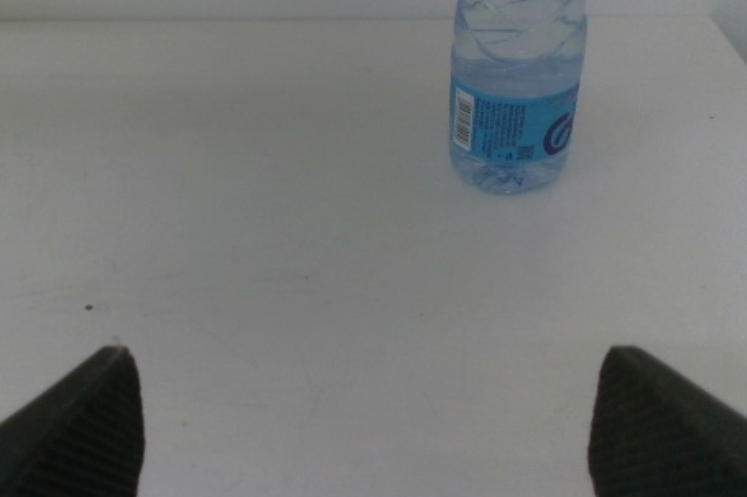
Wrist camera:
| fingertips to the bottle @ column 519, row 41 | 27.2 centimeters |
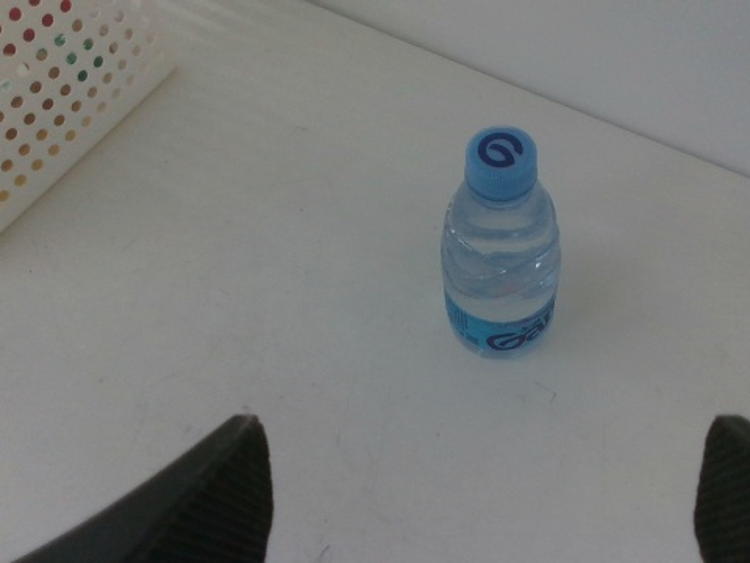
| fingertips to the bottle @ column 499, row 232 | 23.1 centimeters |
